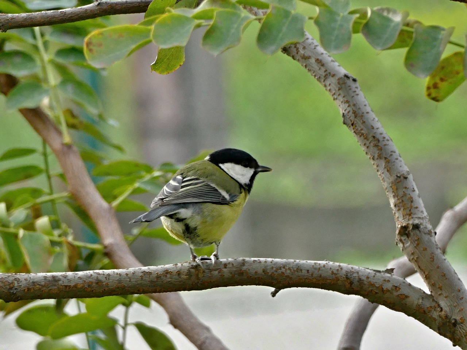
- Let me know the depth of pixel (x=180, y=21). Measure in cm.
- That's 37.4cm.
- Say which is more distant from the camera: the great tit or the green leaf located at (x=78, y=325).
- Looks like the great tit.
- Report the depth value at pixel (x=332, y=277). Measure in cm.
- 40.6cm from the camera.
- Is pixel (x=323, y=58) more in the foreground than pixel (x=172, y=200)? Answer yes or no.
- Yes.
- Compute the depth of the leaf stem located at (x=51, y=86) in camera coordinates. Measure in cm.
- Maybe 55.4cm.
